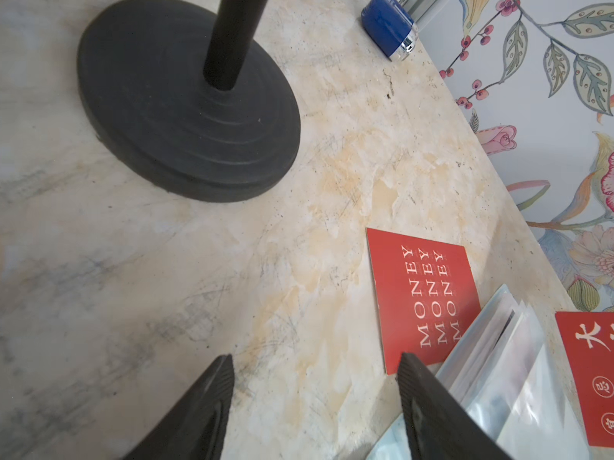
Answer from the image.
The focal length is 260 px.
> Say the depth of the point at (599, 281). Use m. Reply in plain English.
The depth is 0.428 m.
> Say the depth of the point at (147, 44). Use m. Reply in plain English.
The depth is 0.124 m.
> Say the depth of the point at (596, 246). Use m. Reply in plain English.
The depth is 0.411 m.
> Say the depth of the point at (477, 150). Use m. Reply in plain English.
The depth is 0.376 m.
